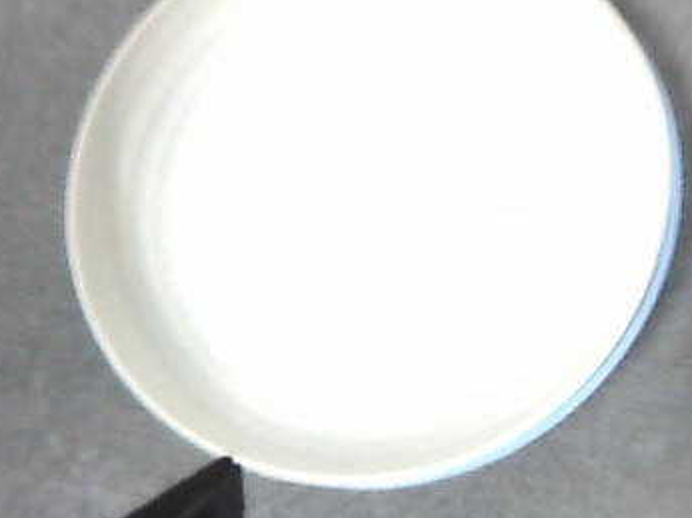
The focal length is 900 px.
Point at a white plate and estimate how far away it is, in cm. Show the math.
Position in the image: (369, 191)
Edges: (65, 198), (681, 198)
Size in pixels = 681 - 65 = 616 px
True size ≈ 21.8 cm
Distance from the camera = focal length * true size / size in pixels = 900 * 21.8 / 616 = 31.9 cm
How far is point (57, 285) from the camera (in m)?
0.351
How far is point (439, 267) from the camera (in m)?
0.318
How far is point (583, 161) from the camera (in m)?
0.317
